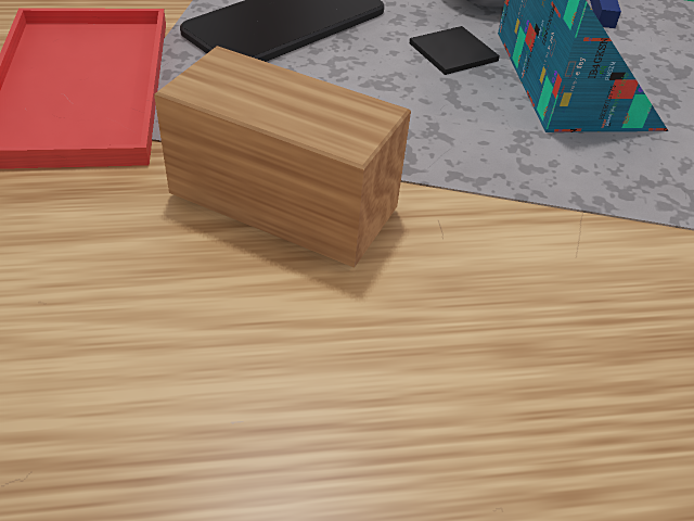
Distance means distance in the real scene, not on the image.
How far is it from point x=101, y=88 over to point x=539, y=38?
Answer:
300 millimetres
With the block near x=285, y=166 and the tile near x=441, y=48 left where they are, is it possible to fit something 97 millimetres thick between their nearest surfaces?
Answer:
yes
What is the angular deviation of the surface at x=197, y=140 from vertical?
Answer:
0°
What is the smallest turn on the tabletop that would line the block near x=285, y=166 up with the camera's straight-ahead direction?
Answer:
67°
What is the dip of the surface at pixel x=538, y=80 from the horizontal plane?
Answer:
90°
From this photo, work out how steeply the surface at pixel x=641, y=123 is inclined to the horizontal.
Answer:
90°
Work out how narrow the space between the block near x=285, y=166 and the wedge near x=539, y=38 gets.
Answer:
134 millimetres
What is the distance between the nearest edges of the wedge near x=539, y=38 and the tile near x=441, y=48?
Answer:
10 millimetres
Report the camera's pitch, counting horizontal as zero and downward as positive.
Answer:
46°
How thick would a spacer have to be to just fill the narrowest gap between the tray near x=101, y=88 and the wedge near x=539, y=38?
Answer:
260 millimetres
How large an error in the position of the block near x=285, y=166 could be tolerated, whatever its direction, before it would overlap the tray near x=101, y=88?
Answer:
28 millimetres
